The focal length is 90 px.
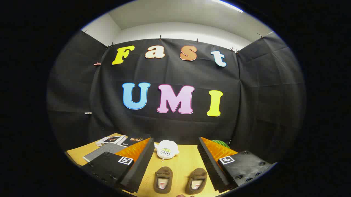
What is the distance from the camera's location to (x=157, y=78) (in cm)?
86.7

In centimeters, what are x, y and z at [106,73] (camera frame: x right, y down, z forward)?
(-91.4, -42.5, 80.8)

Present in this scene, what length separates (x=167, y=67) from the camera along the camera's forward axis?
0.872m

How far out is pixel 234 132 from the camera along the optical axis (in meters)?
0.931

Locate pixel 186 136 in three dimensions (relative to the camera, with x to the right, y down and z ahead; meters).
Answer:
(0.089, 0.408, 0.865)

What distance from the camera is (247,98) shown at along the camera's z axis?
828 mm

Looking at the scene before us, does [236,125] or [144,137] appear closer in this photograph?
[144,137]

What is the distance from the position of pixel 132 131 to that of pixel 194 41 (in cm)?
146.0

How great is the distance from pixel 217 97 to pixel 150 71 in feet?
2.585

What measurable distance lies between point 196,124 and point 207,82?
51.6 centimetres

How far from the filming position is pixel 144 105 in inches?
33.73

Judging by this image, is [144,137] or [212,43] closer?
[144,137]

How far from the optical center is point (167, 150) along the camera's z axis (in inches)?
19.21

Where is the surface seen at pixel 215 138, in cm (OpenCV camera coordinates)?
(42.8, 47.4, 89.0)

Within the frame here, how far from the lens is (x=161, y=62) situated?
2.853 ft

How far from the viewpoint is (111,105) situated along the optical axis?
2.661 ft

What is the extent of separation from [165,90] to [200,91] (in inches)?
13.78

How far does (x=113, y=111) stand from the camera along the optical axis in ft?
2.675

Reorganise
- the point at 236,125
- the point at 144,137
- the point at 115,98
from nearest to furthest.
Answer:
1. the point at 144,137
2. the point at 115,98
3. the point at 236,125

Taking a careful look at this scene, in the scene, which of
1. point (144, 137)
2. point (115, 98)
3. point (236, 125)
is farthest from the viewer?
point (236, 125)

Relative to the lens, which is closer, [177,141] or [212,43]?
[177,141]

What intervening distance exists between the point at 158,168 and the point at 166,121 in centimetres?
52.9

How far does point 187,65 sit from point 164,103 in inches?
20.92
